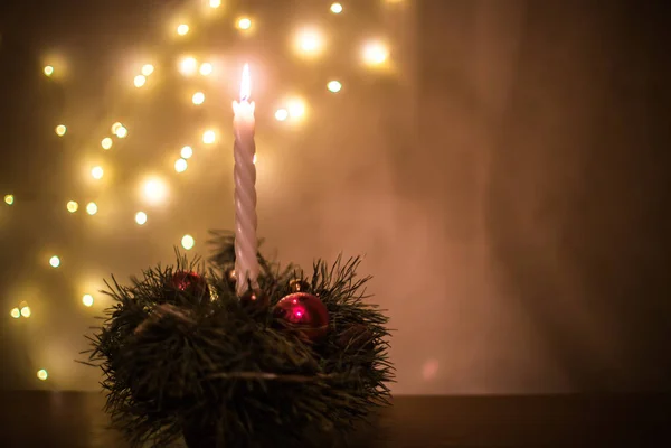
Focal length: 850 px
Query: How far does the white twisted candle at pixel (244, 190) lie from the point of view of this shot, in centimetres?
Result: About 70.1 cm from the camera.
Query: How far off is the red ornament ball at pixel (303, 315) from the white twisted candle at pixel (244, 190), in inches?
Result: I get 4.5 in.
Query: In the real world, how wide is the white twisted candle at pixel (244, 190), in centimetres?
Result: I'd put it at 1.7 cm.
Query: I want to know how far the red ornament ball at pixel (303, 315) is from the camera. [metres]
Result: I'd estimate 0.670 m.
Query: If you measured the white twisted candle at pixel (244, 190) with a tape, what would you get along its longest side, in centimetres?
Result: I'd put the white twisted candle at pixel (244, 190) at 18.6 cm.
